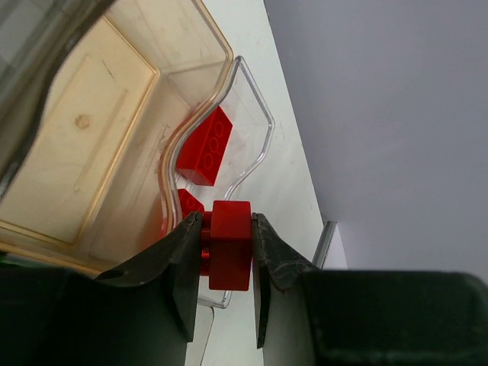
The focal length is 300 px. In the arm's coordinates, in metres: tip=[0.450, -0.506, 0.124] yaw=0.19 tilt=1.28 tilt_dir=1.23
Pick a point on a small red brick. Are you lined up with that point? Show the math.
Small red brick: pixel (230, 244)
Where the gripper would land, going straight down: (109, 217)
Gap right in the picture ~ -0.017 m (measured parallel to the ground, though from here the point appears right of the landing spot)
Gap up in the picture ~ -0.010 m
Picture right, in the arm's axes = (cos(yaw), sin(yaw)) = (cos(0.19), sin(0.19)) = (0.982, 0.189)
Picture up, in the arm's axes = (-sin(yaw), cos(yaw)) = (-0.189, 0.982)
Move = gap right * picture right + gap up * picture up = -0.017 * (0.982, 0.189) + (-0.010) * (-0.189, 0.982) = (-0.015, -0.013) m
Target = tip + move = (0.450, -0.506) + (-0.015, -0.013) = (0.435, -0.519) m
Distance to move = sqrt((-0.015)**2 + (-0.013)**2) = 0.01985 m
Lined up (within 0.02 m)? 0.01985 < 0.02, so yes
